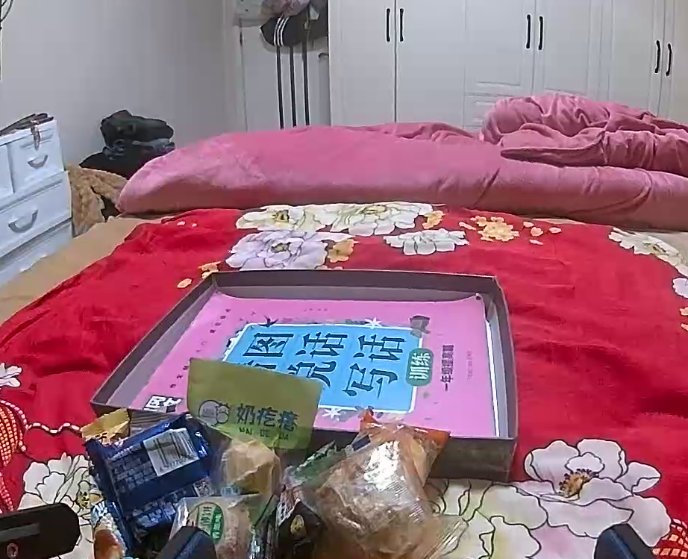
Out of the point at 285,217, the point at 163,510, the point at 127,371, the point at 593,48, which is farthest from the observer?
the point at 593,48

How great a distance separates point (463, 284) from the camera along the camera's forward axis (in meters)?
0.435

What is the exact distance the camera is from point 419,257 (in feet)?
1.716

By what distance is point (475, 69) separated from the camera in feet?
7.993

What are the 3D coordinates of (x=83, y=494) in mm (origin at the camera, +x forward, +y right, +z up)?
(247, -181, -128)

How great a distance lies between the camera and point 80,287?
1.870ft

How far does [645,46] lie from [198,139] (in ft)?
9.430

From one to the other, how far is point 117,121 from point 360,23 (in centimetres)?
145.1

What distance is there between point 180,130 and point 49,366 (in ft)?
8.941

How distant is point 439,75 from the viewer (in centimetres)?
250.7

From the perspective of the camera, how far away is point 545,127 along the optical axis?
2.814 feet

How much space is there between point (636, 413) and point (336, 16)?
281.7 centimetres

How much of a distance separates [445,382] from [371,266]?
22.3cm

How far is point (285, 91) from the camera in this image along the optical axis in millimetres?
3323

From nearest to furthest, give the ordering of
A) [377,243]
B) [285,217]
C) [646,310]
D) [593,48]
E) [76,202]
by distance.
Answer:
[646,310], [377,243], [285,217], [76,202], [593,48]

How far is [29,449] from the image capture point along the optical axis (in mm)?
273

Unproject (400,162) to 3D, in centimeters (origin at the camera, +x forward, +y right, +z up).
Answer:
(81.5, 9.5, 21.6)

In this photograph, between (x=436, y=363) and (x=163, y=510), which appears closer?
(x=163, y=510)

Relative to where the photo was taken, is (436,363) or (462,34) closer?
(436,363)

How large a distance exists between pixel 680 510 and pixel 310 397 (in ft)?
0.750

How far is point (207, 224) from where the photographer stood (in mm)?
750

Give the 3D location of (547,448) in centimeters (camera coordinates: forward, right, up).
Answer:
(25.0, 12.6, -10.1)

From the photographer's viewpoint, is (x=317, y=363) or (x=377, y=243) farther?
(x=377, y=243)
